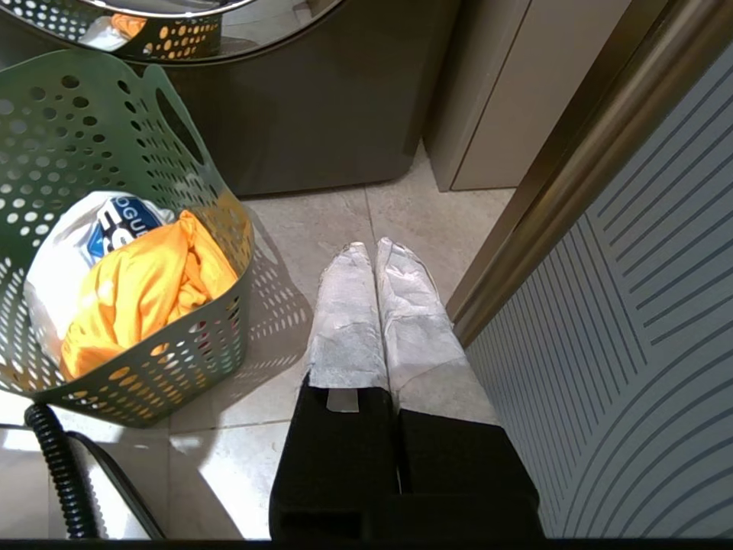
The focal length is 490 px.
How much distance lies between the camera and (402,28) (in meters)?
0.61

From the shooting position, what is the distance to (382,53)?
0.63 meters

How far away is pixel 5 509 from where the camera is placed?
1.212 feet

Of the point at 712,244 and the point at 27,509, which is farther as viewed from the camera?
the point at 27,509

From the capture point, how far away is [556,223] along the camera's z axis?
10.28 inches

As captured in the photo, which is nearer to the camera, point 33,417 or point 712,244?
point 712,244

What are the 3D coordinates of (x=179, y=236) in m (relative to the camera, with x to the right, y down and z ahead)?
(-0.242, -0.050, 0.615)

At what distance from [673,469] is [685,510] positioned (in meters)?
0.02

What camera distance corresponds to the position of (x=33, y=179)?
617mm

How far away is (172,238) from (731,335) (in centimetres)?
56.3

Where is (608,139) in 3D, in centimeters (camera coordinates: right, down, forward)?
(9.8, -5.5, 20.7)

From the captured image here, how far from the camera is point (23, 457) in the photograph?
15.37 inches

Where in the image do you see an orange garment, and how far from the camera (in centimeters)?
[146, 298], 57.8 centimeters

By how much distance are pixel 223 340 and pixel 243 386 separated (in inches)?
7.62

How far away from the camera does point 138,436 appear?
64.6cm

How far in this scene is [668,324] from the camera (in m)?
0.28

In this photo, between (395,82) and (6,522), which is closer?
(6,522)

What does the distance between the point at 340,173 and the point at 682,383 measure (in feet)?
2.08
